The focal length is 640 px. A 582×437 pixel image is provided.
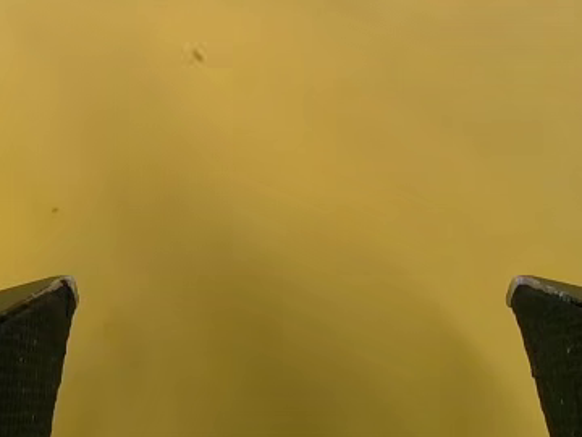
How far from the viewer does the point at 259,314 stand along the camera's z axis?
0.436ft

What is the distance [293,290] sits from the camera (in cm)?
13.6

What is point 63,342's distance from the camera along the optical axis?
95mm

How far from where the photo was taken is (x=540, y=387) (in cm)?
10.0

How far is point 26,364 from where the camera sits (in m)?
0.08

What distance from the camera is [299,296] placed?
0.440ft

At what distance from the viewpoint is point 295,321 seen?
12.8cm

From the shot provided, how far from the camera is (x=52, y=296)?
0.09 m

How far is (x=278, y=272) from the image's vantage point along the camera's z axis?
140mm
